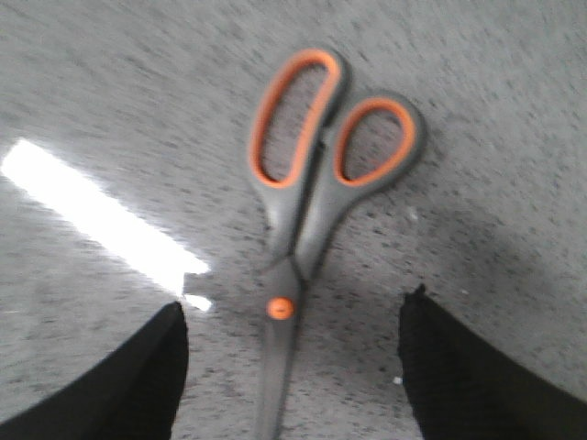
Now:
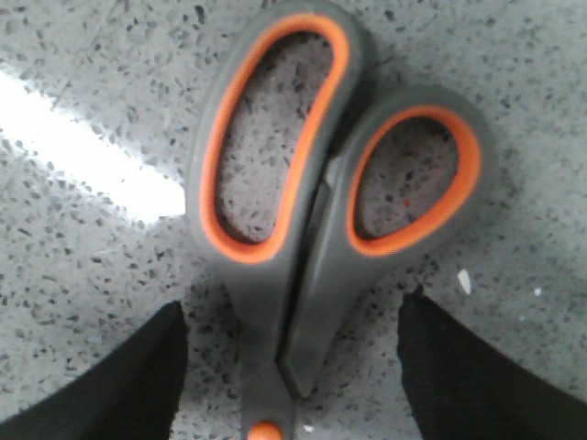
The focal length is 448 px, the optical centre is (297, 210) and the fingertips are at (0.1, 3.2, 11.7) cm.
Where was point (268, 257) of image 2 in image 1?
[286, 184]
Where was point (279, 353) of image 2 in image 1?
[291, 249]
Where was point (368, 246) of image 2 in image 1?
[347, 180]
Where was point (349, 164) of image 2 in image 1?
[337, 132]
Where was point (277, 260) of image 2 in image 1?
[292, 186]
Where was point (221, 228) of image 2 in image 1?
[260, 171]
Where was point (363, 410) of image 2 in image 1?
[347, 300]
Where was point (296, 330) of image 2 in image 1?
[302, 234]
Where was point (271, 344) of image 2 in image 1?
[287, 242]
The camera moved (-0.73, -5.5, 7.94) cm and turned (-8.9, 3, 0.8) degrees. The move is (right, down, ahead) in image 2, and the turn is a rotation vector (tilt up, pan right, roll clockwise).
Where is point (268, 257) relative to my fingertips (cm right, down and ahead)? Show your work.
In image 1: (286, 184)
Lens distortion: small
Corrected for the turn = (286, 184) rotated by (8.9, -3, -0.8) degrees = (261, 113)
Disparity in y = 113 − 257 = -144 px
Pixels from centre = 113 − 210 = -97 px
Depth = (focal length × move down − pixels from centre × move ahead) ÷ disparity = (448 × (-5.5) − (-97) × 7.94) ÷ (-144) = (-2464 − (-770.18)) ÷ (-144) = -1693.82 ÷ (-144) = 11.8 cm
Right of the camera = (x − centre x) × depth ÷ focal length = (268 − 297) × 11.8 ÷ 448 = -0.8 cm
Down from the camera = (y − centre y) × depth ÷ focal length = (257 − 210) × 11.8 ÷ 448 = 1.2 cm
From the fingertips = (right, down, depth) − fingertips = (-0.8, 1.2, 11.8) − (0.1, 3.2, 11.7) = (-0.9, -2.0, 0.1) cm
Between the fingers? no
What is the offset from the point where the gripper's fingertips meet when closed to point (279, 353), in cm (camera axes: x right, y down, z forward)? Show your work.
In image 1: (291, 249)
Lens distortion: small
Corrected for the turn = (291, 249) rotated by (8.9, -3, -0.8) degrees = (268, 180)
Disparity in y = 180 − 353 = -173 px
Pixels from centre = 180 − 210 = -30 px
Depth = (focal length × move down − pixels from centre × move ahead) ÷ disparity = (448 × (-5.5) − (-30) × 7.94) ÷ (-173) = (-2464 − (-238.2)) ÷ (-173) = -2225.8 ÷ (-173) = 12.9 cm
Right of the camera = (x − centre x) × depth ÷ focal length = (279 − 297) × 12.9 ÷ 448 = -0.5 cm
Down from the camera = (y − centre y) × depth ÷ focal length = (353 − 210) × 12.9 ÷ 448 = 4.1 cm
From the fingertips = (right, down, depth) − fingertips = (-0.5, 4.1, 12.9) − (0.1, 3.2, 11.7) = (-0.6, 0.9, 1.2) cm
Between the fingers? maybe
